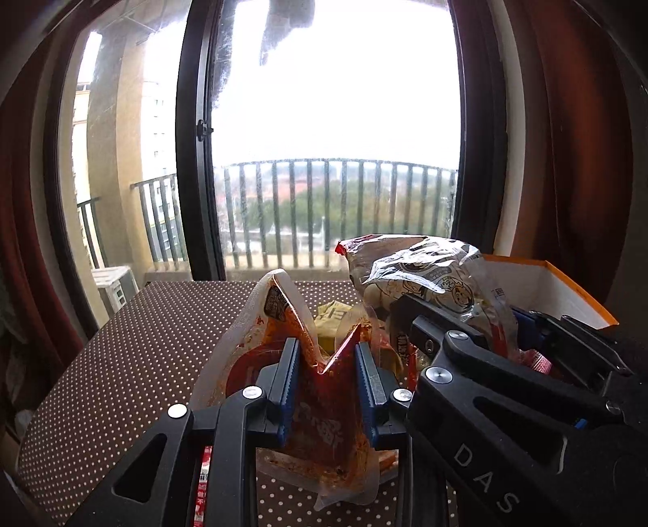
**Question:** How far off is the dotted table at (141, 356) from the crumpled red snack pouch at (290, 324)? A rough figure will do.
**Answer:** approximately 33 cm

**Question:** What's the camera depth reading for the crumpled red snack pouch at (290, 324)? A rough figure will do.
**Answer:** approximately 14 cm

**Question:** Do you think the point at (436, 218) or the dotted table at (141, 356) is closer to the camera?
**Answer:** the dotted table at (141, 356)

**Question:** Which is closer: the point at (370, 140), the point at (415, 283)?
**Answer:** the point at (415, 283)

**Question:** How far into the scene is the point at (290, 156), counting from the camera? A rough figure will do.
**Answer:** approximately 61 cm

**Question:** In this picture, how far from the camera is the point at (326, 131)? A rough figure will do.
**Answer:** approximately 58 cm

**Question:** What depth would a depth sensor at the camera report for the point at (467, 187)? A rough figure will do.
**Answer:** approximately 59 cm

